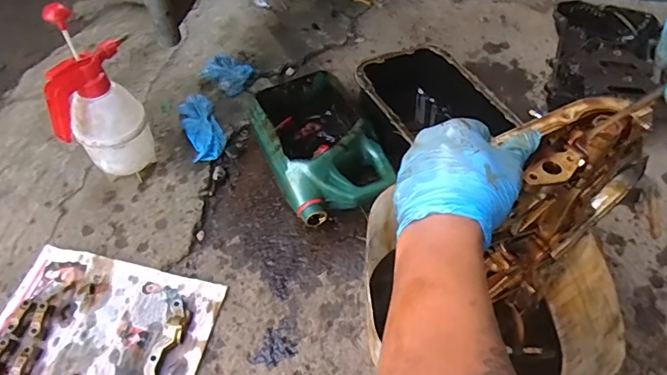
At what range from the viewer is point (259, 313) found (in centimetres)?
75.1

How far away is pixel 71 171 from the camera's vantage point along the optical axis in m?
0.878

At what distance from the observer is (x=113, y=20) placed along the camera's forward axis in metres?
1.137

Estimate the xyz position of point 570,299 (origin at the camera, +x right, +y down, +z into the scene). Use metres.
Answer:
(0.329, 0.156, 0.669)

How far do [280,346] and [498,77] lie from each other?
29.41 inches

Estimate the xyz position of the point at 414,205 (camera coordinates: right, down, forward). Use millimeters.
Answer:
(56, 12, 332)

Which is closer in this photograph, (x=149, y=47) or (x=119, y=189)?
(x=119, y=189)

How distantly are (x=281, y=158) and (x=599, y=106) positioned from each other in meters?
0.488

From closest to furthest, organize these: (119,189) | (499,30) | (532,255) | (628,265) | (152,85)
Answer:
1. (532,255)
2. (628,265)
3. (119,189)
4. (152,85)
5. (499,30)

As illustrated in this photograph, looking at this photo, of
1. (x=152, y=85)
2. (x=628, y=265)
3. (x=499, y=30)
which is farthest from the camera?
(x=499, y=30)

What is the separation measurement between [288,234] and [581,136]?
527mm

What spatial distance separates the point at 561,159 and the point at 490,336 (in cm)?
23.0

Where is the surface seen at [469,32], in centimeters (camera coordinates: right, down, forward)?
(33.4, -38.0, 118.5)

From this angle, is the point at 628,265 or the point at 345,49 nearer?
the point at 628,265

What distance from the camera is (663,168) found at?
36.38 inches

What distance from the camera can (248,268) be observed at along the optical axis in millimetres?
801

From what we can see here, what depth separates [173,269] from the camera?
79.6cm

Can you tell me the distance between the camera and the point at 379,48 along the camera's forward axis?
45.39 inches

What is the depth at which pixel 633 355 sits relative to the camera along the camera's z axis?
0.692m

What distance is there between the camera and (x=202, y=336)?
73.0cm

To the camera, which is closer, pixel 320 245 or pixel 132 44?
pixel 320 245

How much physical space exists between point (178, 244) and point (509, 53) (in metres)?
0.840

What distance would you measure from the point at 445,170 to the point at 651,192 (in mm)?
728
